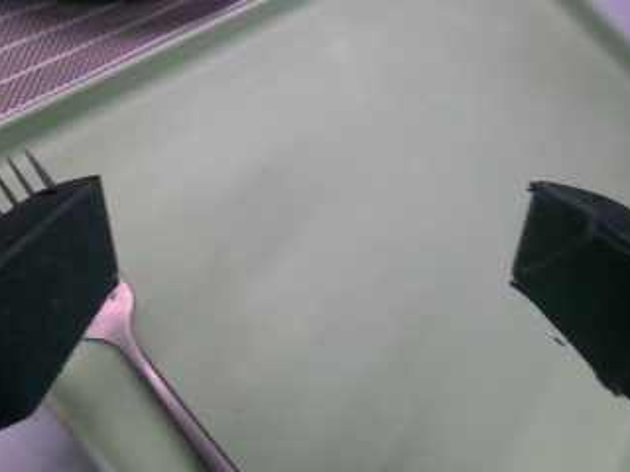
When the fork at pixel (154, 380) and the spot at (363, 412) are compared by camera distance, the farther is the spot at (363, 412).
Between the spot at (564, 40) and the spot at (193, 203), the one closer to the camera is the spot at (193, 203).
The camera's distance to the spot at (201, 413) comes out to 14cm.
Of the spot at (589, 85) and the spot at (150, 231), the more remote from the camera is the spot at (589, 85).
As the crow flies, the fork at pixel (154, 380) to the spot at (564, 40) is 32cm.
The camera's distance to the spot at (355, 435) comes out to 15cm.
